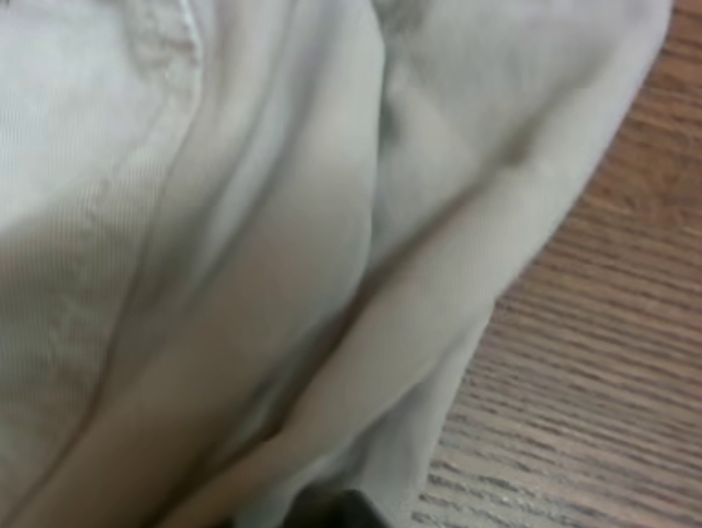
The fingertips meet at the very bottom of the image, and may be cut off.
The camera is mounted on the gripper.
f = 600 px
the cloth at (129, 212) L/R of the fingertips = Left
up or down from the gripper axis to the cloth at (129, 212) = Up
